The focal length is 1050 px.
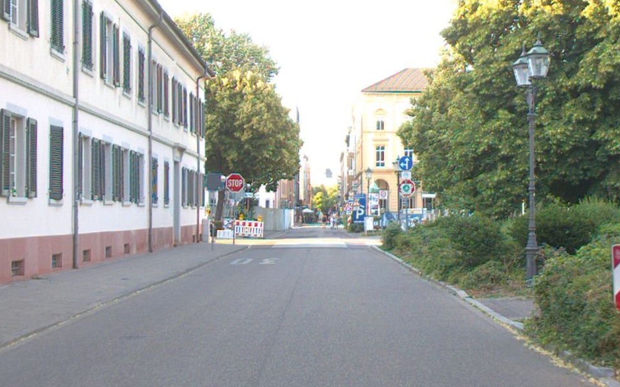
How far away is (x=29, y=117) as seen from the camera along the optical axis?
22846mm

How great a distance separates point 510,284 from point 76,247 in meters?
11.9

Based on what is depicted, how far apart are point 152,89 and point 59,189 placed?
51.1ft

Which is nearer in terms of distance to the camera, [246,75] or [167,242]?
[167,242]

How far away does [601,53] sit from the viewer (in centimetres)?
3976

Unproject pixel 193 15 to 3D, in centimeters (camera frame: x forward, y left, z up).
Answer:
(7261, 793, 1155)

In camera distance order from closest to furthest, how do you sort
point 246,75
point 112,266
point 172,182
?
point 112,266, point 172,182, point 246,75

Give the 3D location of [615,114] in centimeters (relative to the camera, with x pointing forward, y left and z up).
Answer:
(4081, -1197, 295)

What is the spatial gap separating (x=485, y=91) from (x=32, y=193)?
2375 cm

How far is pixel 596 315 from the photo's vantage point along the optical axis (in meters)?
10.7

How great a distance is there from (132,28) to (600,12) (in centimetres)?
1806

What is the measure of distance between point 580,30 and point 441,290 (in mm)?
22263

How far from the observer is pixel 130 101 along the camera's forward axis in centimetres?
3470

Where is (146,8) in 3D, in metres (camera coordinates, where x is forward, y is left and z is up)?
(36.69, 5.62, 6.06)

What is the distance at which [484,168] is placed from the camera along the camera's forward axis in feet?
138

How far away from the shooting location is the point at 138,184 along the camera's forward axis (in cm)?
3574

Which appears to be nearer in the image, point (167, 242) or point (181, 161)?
point (167, 242)

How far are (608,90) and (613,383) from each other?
107 ft

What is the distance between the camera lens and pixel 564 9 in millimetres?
41191

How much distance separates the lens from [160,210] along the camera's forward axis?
4066 centimetres

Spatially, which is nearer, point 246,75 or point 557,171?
point 557,171

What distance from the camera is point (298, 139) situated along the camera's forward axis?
71.5 meters

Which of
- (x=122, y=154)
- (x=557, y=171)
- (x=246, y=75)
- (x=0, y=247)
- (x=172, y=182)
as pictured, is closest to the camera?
(x=0, y=247)
